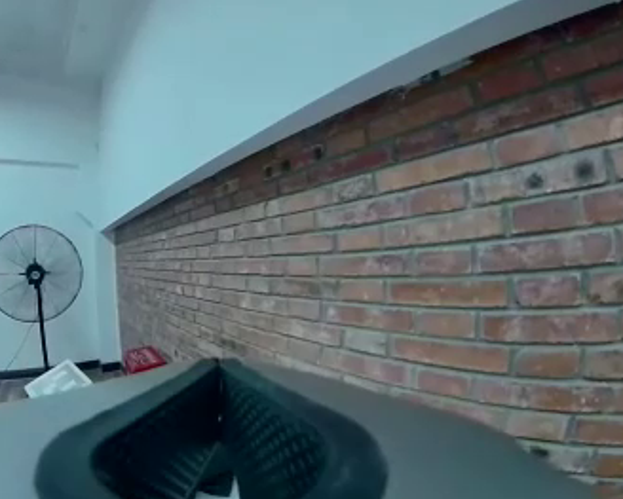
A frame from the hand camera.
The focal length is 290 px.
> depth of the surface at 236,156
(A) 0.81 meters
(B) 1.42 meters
(A)
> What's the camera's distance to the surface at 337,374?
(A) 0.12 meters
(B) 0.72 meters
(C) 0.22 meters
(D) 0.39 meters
(B)
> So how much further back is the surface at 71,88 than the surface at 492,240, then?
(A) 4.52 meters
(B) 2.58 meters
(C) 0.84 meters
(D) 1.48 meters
(D)
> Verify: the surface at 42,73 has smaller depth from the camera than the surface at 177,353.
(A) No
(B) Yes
(A)
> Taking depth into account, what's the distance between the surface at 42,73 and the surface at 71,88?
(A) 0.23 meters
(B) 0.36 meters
(B)
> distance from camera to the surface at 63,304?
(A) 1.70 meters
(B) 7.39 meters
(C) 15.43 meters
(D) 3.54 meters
(A)
